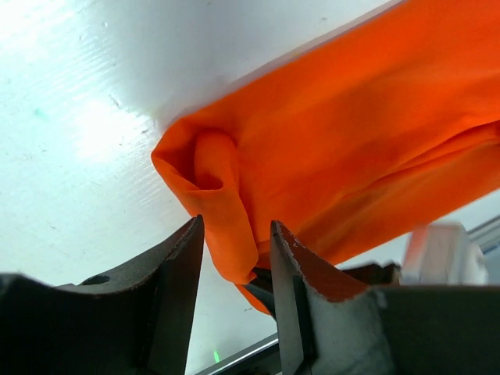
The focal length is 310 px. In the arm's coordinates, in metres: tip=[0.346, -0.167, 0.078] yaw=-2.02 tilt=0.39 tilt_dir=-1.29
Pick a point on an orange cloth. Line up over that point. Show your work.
Orange cloth: pixel (369, 137)
Spot straight below the gripper: (222, 187)
Gap right in the image ≈ 0.118 m
Gap up in the image ≈ 0.001 m
Image right, in the arm's axes = (cos(yaw), sin(yaw)) = (cos(-2.02), sin(-2.02)) = (-0.434, -0.901)
Image up, in the arm's axes = (-sin(yaw), cos(yaw)) = (0.901, -0.434)
Move = gap right × image right + gap up × image up = 0.118 × (-0.434, -0.901) + 0.001 × (0.901, -0.434) = (-0.050, -0.107) m
New position = tip + move = (0.346, -0.167) + (-0.050, -0.107) = (0.296, -0.274) m
Length of the move = √((-0.050)² + (-0.107)²) = 0.118 m
Lined up already (within 0.02 m)? 0.118 ≥ 0.02, so no
